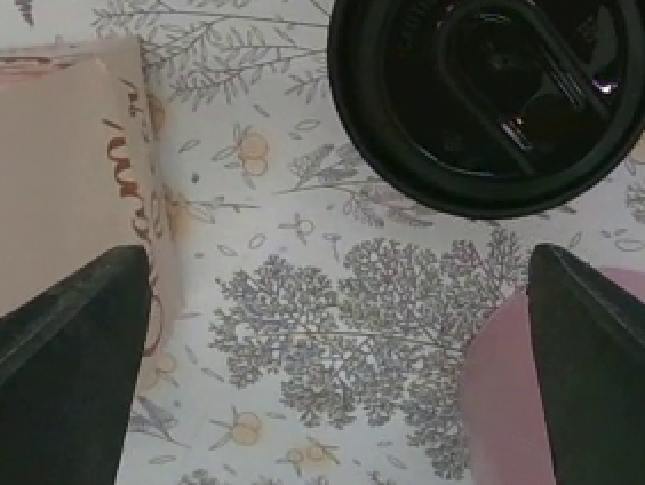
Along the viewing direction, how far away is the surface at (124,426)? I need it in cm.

Estimated at 14.0 cm.

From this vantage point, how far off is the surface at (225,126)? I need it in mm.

336 mm from the camera.

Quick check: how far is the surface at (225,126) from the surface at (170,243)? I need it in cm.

They're about 4.9 cm apart.

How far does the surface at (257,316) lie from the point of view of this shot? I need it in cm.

I'd say 36.1 cm.

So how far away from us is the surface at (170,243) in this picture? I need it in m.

It's 0.345 m away.

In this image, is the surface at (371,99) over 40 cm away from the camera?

No.

